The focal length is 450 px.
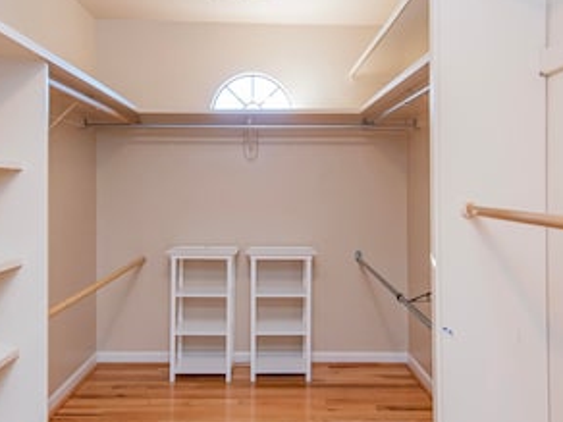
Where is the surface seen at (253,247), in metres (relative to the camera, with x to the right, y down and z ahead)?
(-0.22, 0.25, 3.25)

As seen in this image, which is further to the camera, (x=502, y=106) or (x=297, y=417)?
(x=297, y=417)

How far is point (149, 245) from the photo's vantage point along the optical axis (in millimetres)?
3267

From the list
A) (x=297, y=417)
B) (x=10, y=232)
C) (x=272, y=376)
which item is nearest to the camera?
(x=10, y=232)

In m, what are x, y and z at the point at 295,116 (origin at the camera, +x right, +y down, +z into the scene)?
(0.08, -0.62, 2.90)

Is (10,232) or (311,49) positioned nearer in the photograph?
(10,232)

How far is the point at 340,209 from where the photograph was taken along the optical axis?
11.0 feet

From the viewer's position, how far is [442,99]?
5.35ft

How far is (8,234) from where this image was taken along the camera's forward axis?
1.58 meters

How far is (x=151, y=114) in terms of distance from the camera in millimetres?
2814

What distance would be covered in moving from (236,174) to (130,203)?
0.81 m

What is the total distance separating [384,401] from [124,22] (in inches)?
122

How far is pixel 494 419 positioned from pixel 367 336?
1720 mm

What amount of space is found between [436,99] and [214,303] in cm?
223

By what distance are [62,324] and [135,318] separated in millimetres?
686

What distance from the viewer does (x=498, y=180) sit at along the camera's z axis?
165 cm

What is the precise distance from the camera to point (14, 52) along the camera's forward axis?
1480 mm

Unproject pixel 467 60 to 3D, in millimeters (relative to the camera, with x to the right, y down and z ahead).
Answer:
(649, -539, 1611)

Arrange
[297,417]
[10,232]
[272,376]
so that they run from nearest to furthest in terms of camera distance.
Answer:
[10,232] → [297,417] → [272,376]

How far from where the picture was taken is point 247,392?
2913mm

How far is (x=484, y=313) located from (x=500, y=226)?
31 cm

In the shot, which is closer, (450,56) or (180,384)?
(450,56)

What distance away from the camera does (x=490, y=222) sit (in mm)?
1645
